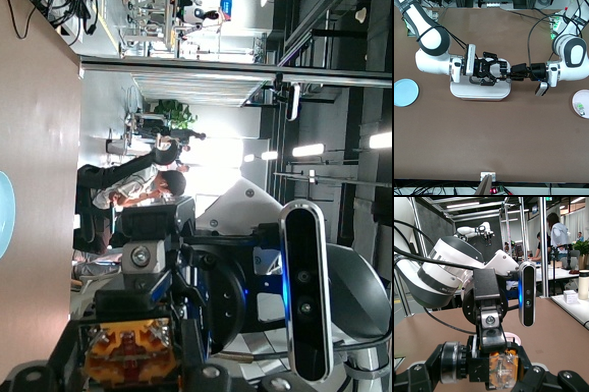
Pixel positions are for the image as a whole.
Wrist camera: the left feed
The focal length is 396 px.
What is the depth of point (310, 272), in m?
0.28
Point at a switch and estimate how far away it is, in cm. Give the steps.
Pixel: (130, 351)
Opposite edges: (126, 321), (132, 383)
Span in the image = √((132 - 126)² + (383 - 321)²) = 62 px
Physical span ≈ 2.3 cm
Depth = focal length · physical span / span in the image = 396 · 2.3 / 62 = 14.7 cm
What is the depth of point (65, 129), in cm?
128.4
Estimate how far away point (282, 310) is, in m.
0.33
